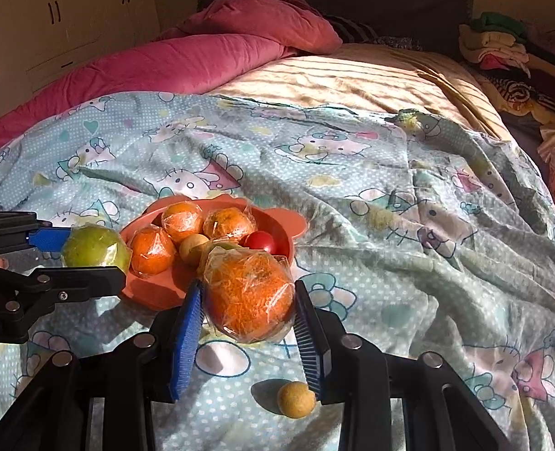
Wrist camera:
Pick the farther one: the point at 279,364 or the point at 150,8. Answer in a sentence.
Of the pair the point at 279,364 and the point at 150,8, the one farther out is the point at 150,8.
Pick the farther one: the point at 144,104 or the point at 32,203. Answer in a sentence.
Of the pair the point at 144,104 and the point at 32,203, the one farther out is the point at 144,104.
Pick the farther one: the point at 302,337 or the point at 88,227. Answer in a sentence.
Of the pair the point at 302,337 and the point at 88,227, the one farther out is the point at 88,227.
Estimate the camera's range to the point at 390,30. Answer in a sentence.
The estimated depth of the point at 390,30 from the camera is 133.7 centimeters.
